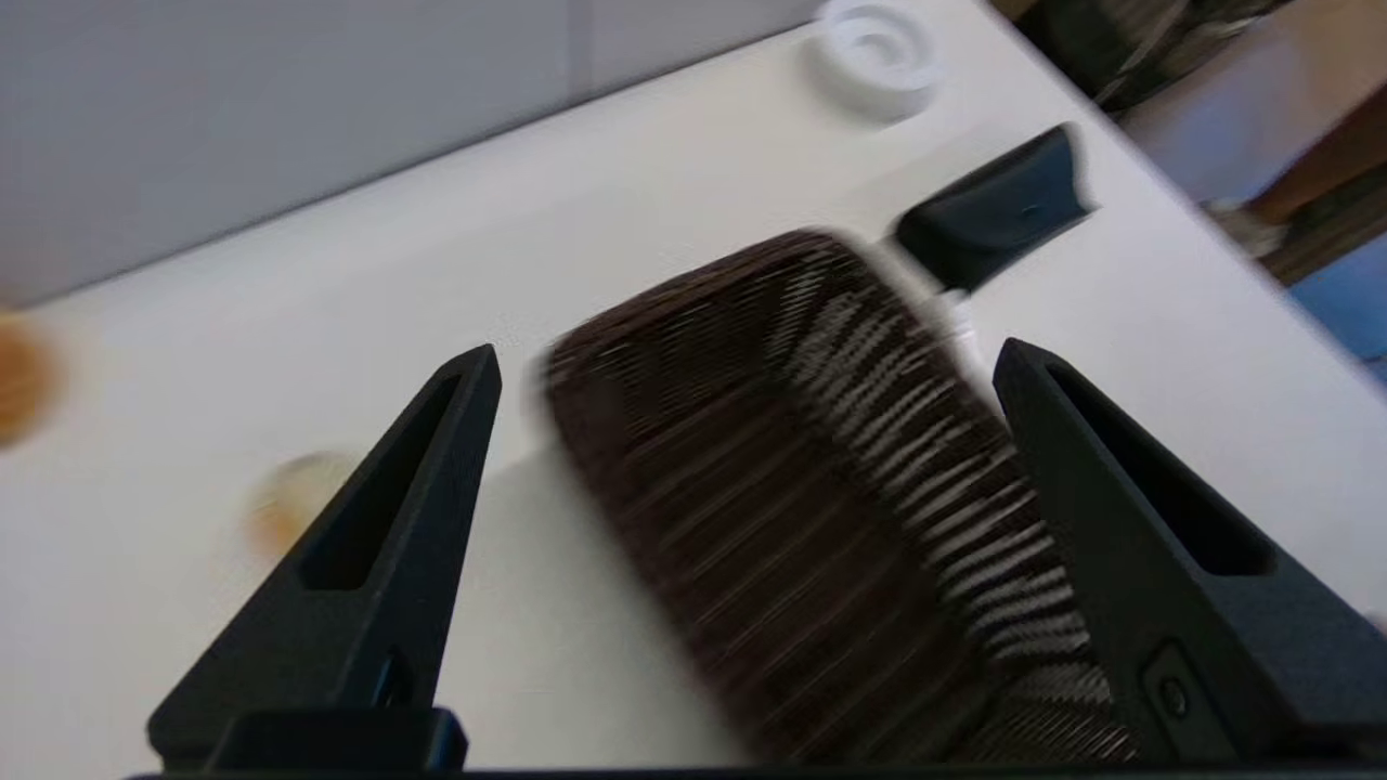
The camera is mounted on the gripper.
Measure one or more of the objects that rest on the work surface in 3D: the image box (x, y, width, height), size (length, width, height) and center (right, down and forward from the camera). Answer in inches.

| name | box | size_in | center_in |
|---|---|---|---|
| black plastic object | [894, 126, 196, 165] | [6.6, 2.7, 1.5] | [8.9, -5.0, 20.1] |

